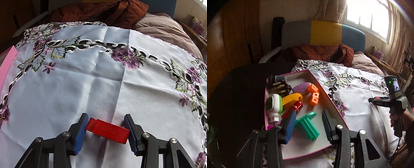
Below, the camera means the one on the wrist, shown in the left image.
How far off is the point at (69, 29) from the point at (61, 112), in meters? 0.251 m
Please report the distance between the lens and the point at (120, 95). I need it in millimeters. 137 mm
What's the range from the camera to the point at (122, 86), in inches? 5.8 in
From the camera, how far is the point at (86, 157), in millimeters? 89 mm
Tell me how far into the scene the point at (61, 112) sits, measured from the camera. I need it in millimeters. 118 mm
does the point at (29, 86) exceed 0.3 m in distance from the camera no
